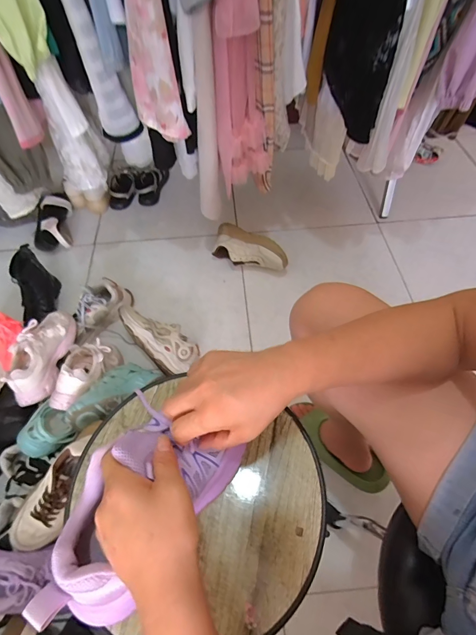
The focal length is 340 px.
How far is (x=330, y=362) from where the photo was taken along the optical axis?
0.316m

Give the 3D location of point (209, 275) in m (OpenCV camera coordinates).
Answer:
(-0.089, -0.130, 1.058)

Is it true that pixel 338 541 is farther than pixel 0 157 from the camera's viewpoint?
No

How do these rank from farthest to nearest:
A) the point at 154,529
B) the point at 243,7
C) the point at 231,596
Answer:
the point at 243,7 > the point at 231,596 > the point at 154,529

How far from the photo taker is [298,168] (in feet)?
3.805

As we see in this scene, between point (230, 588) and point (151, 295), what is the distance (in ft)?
2.720

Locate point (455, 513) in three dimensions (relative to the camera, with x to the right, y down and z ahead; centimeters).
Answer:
(23.9, 21.6, 37.3)

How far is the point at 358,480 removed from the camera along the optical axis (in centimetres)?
66.4

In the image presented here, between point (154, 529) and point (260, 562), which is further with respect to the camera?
point (260, 562)

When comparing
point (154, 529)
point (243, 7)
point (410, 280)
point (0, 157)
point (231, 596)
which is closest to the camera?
point (154, 529)

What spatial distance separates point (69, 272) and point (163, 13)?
0.756 meters

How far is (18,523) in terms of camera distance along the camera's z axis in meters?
0.614

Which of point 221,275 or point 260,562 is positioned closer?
point 260,562

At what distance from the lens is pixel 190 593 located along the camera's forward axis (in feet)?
0.742

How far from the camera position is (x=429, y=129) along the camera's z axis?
865 mm

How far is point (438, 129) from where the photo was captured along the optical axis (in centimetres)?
85.8

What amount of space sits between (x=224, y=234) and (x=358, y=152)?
43.7 cm

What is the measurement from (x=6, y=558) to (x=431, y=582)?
65.0cm

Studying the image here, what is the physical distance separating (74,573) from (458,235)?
4.244 feet

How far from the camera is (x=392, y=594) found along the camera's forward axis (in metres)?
0.429

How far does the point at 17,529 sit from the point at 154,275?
27.48 inches

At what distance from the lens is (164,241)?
3.743ft

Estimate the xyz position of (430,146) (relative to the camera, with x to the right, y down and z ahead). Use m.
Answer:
(0.734, -0.651, 1.285)
